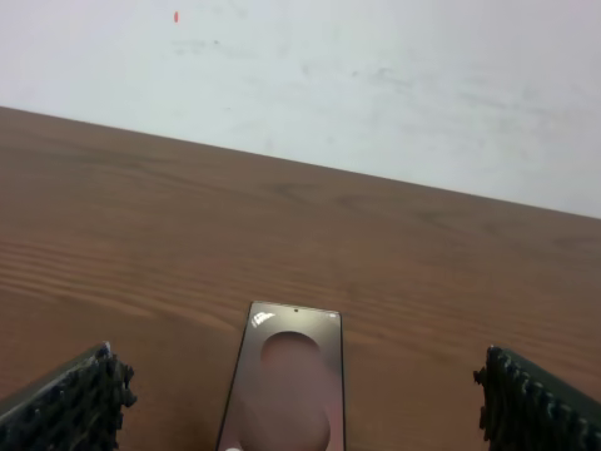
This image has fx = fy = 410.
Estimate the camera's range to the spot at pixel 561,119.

Roughly 56.6 cm

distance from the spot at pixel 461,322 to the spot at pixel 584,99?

Roughly 40.6 cm

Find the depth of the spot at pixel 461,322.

Roughly 36.8 cm

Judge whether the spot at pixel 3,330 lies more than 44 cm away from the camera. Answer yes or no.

No

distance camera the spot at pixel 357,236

Roughly 46.4 cm

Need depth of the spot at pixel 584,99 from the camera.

Roughly 55.0 cm

